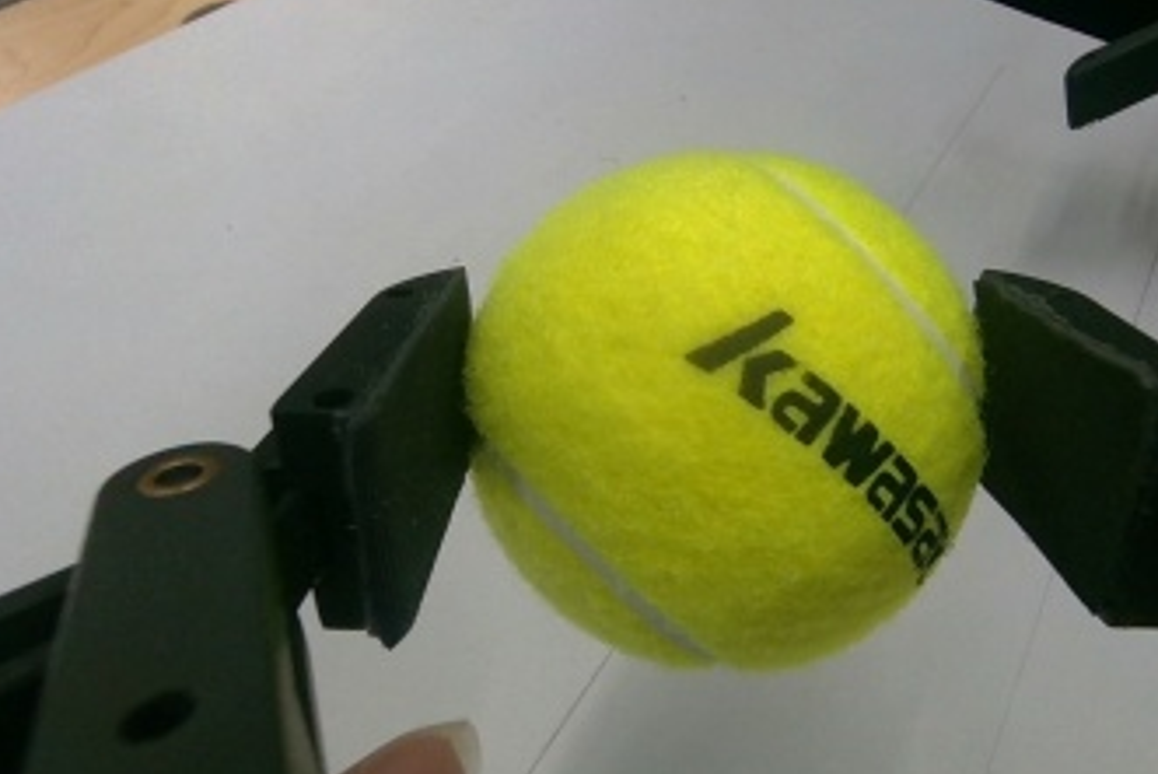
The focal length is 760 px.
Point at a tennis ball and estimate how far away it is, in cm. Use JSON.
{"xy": [725, 348], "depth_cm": 6.7}
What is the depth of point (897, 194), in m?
0.31
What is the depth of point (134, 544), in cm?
6.2
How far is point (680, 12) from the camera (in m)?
0.37
